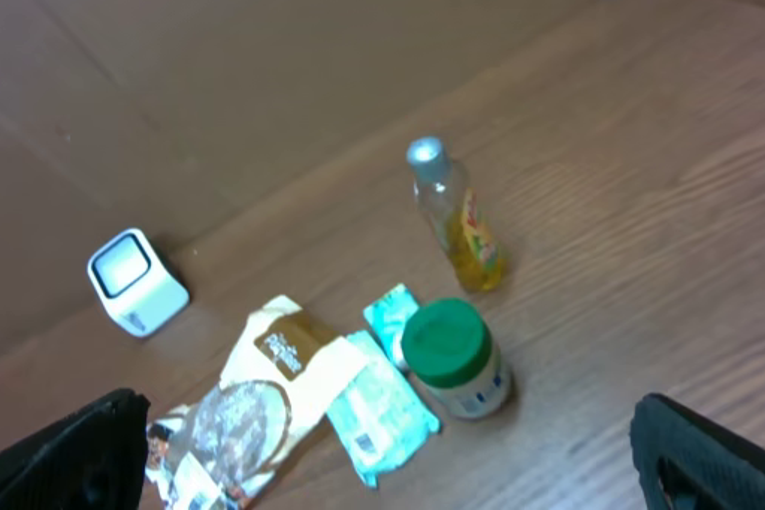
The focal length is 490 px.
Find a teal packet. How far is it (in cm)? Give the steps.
Position in the image: (383, 421)
Edges: (336, 432), (403, 377)
Size in pixels = √((403 - 336)² + (432 - 377)²) = 87 px
Physical size ≈ 7.3 cm
Distance = focal length × physical size / size in pixels = 490 × 7.3 / 87 = 41.1 cm
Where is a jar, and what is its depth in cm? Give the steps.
Position in the image: (450, 347)
Edges: (422, 307), (491, 411)
Size in pixels = √((491 - 422)² + (411 - 307)²) = 125 px
Physical size ≈ 9.8 cm
Distance = focal length × physical size / size in pixels = 490 × 9.8 / 125 = 38.4 cm
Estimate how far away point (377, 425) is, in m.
0.405
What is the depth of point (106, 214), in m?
0.705
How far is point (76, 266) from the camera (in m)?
0.741
